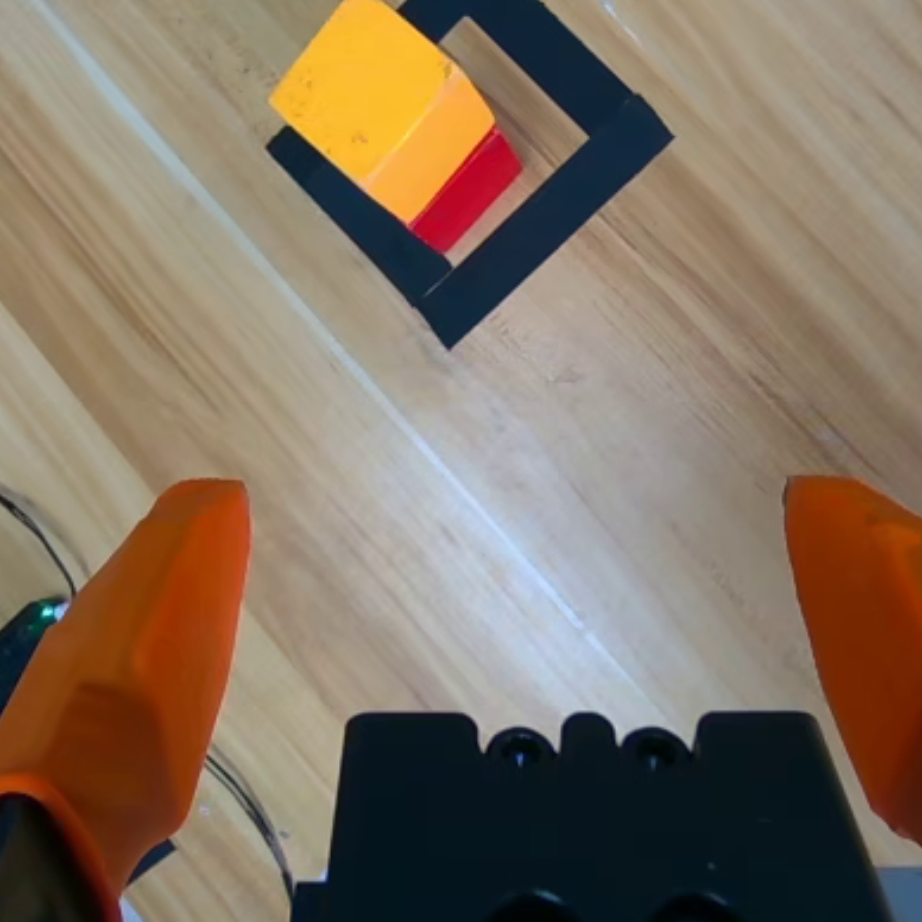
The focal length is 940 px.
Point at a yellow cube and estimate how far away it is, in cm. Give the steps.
Position in the image: (379, 100)
Opposite edges: (311, 43), (458, 167)
Apparent span = sqrt((458 - 311)^2 + (167 - 43)^2) = 192 px
Real span: about 5.2 cm
Distance from the camera = focal length * real span / apparent span = 940 * 5.2 / 192 = 25.5 cm
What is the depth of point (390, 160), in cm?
24.4
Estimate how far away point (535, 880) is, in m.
0.07
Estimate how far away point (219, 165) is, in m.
0.34
